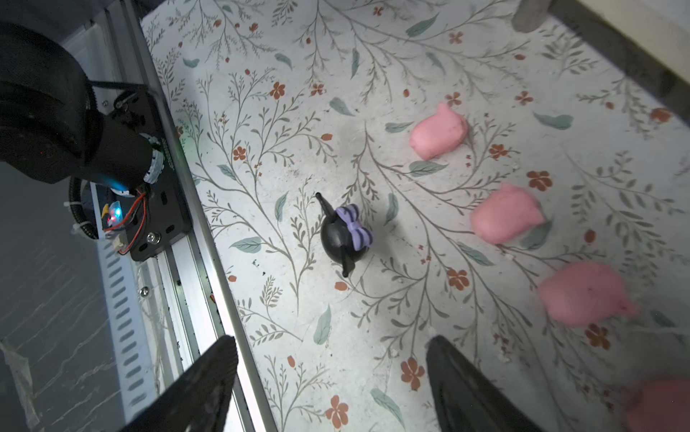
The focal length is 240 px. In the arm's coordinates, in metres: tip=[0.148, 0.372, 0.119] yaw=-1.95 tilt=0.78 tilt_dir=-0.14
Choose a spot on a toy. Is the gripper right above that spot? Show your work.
Toy: at (439, 132)
Where the gripper would land: (360, 316)
Error right in the image ≈ 0.070 m
Error up in the image ≈ 0.129 m
Image right, in the arm's axes = (cos(yaw), sin(yaw)) = (cos(-1.95), sin(-1.95)) = (-0.370, -0.929)
Image up, in the arm's axes = (-sin(yaw), cos(yaw)) = (0.929, -0.370)
Move = error right × image right + error up × image up = 0.070 × (-0.370, -0.929) + 0.129 × (0.929, -0.370) = (0.094, -0.113) m
Goal = tip + move = (0.148, 0.372) + (0.094, -0.113) = (0.242, 0.259) m
Distance to move = √(0.094² + (-0.113)²) = 0.147 m
Lined up (within 0.02 m)? 0.147 ≥ 0.02, so no
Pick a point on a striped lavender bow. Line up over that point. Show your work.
Striped lavender bow: at (348, 213)
Where the gripper would land: (360, 316)
Error right in the image ≈ 0.001 m
Error up in the image ≈ 0.065 m
Image right, in the arm's axes = (cos(yaw), sin(yaw)) = (cos(-1.95), sin(-1.95)) = (-0.370, -0.929)
Image up, in the arm's axes = (-sin(yaw), cos(yaw)) = (0.929, -0.370)
Move = error right × image right + error up × image up = 0.001 × (-0.370, -0.929) + 0.065 × (0.929, -0.370) = (0.060, -0.025) m
Goal = tip + move = (0.148, 0.372) + (0.060, -0.025) = (0.208, 0.347) m
Distance to move = √(0.060² + (-0.025)²) = 0.065 m
Lined up already (within 0.02 m)? 0.065 ≥ 0.02, so no
